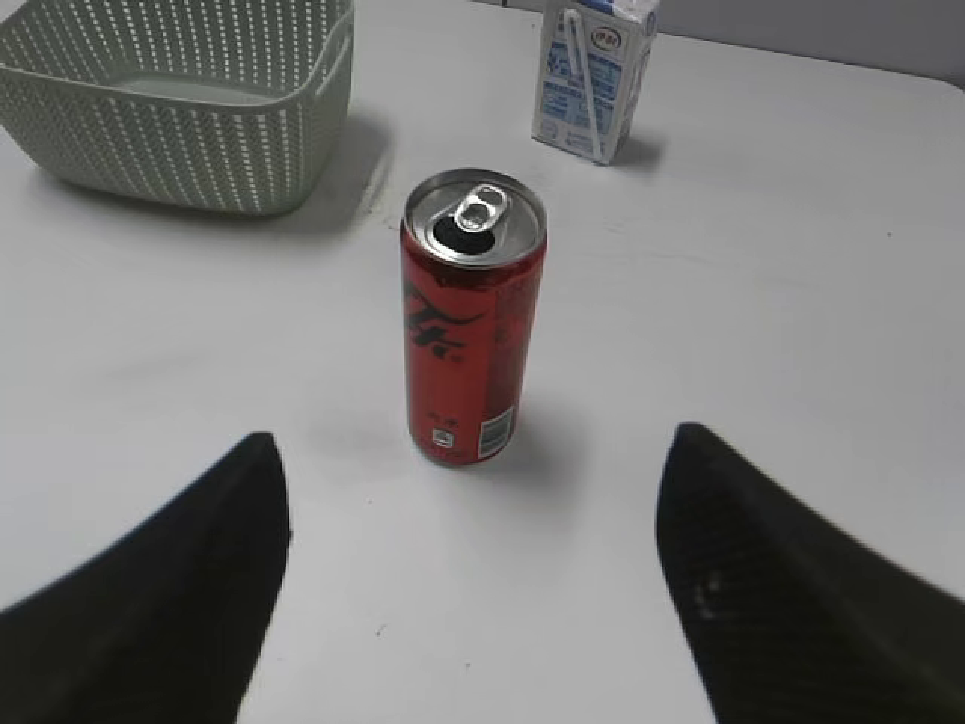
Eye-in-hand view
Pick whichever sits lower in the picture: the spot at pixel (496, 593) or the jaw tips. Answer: the spot at pixel (496, 593)
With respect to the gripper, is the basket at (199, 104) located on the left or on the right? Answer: left
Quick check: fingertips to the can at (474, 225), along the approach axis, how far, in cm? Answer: 15.5 centimetres
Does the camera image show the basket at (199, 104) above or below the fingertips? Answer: above
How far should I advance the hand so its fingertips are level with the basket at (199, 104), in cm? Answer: 29.3 centimetres
